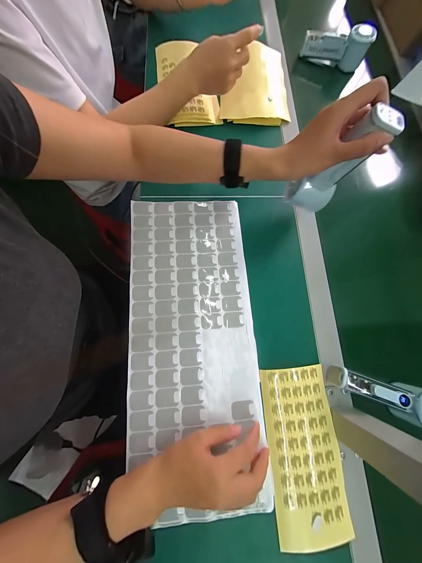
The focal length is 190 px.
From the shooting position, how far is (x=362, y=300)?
106.1cm

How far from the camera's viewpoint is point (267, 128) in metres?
0.433

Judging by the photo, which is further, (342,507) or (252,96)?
(252,96)

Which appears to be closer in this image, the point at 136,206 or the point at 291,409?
the point at 291,409

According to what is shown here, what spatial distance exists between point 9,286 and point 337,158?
38.3 centimetres

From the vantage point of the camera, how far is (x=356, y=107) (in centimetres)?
21.9

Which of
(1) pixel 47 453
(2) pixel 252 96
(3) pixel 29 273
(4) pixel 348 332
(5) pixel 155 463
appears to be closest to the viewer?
(3) pixel 29 273

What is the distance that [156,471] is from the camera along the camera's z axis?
0.230m

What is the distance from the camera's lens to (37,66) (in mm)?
277

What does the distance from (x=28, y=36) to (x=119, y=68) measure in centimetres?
68.3

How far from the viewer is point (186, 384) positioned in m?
0.297

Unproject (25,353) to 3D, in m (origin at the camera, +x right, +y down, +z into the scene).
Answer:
(-0.181, 0.071, 0.190)

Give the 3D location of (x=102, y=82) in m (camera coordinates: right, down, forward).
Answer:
(-0.235, -0.432, 0.422)

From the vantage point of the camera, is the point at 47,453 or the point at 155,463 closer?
the point at 155,463

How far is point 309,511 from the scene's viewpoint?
26.0 cm

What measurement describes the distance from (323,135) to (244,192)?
166 millimetres

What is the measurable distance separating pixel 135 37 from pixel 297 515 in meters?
1.284

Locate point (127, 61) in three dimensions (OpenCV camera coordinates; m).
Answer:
(-0.308, -0.815, 0.722)

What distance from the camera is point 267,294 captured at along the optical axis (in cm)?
38.4

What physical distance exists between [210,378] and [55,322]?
0.219m

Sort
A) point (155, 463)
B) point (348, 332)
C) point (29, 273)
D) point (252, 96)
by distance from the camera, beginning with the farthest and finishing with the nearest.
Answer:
point (348, 332) > point (252, 96) > point (155, 463) > point (29, 273)

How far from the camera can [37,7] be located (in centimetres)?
28.0

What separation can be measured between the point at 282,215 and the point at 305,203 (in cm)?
5.7
